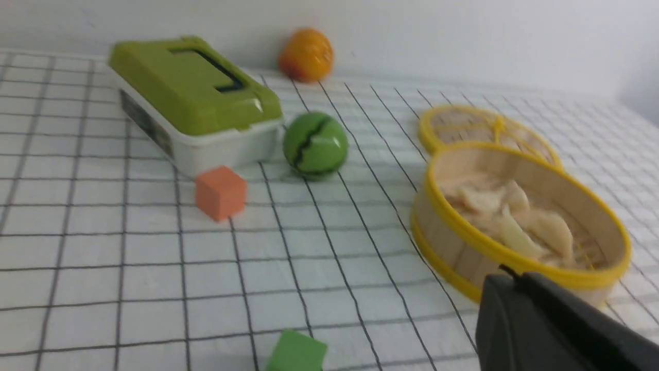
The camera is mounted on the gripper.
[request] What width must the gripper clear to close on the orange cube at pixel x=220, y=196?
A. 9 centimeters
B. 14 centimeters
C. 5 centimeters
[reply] C
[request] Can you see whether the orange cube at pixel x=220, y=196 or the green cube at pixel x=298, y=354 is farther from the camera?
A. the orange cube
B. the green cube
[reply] A
